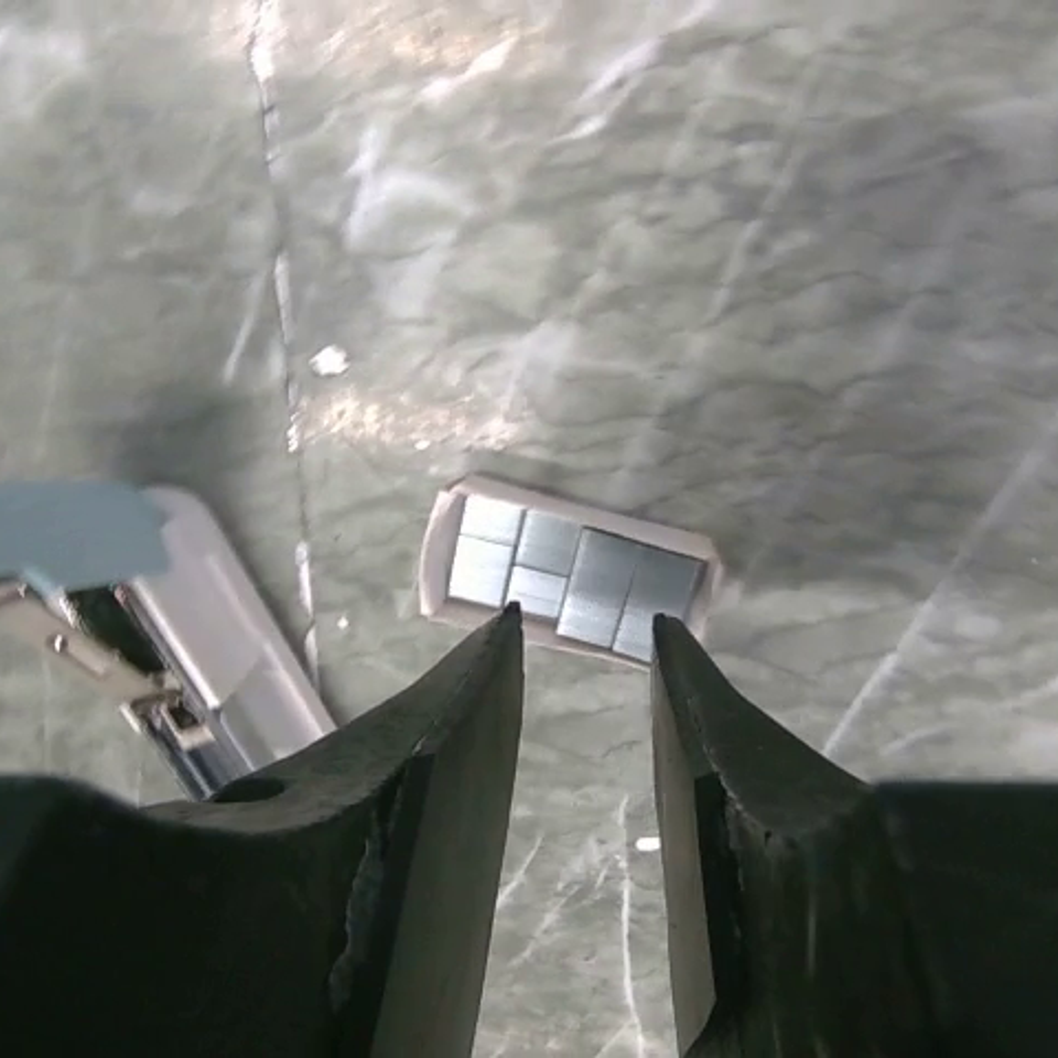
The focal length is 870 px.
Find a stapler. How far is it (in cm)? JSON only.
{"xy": [120, 578], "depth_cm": 16.0}
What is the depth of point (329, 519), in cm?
19.2
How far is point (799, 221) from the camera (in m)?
0.163
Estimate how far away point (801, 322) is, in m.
0.170
